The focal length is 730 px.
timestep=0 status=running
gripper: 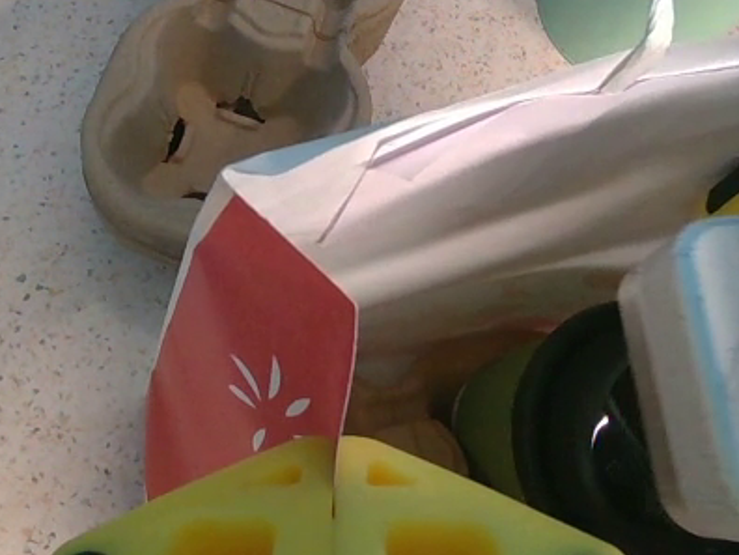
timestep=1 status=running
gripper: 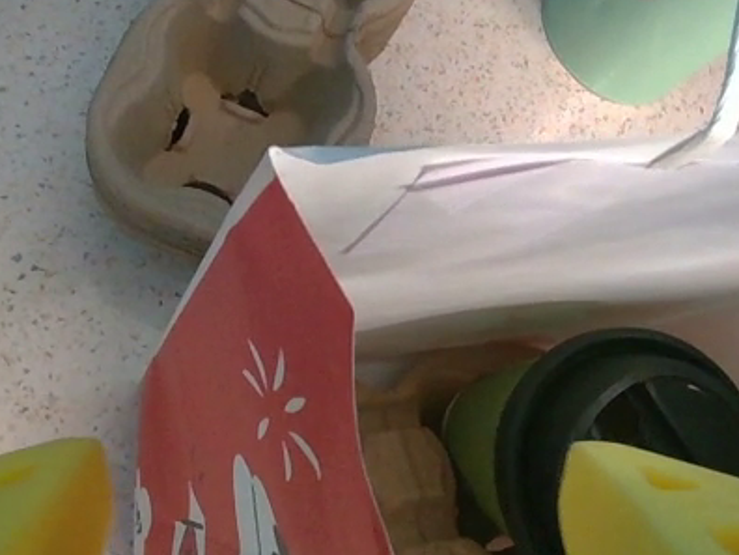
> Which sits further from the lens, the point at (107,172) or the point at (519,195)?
the point at (107,172)
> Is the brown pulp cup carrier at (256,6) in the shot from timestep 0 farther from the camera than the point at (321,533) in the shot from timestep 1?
yes
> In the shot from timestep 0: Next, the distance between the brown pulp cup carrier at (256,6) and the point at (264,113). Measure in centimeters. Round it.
5 cm
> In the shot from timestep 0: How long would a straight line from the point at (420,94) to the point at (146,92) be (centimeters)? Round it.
19 cm
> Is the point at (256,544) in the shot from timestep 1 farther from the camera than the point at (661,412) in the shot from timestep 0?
yes
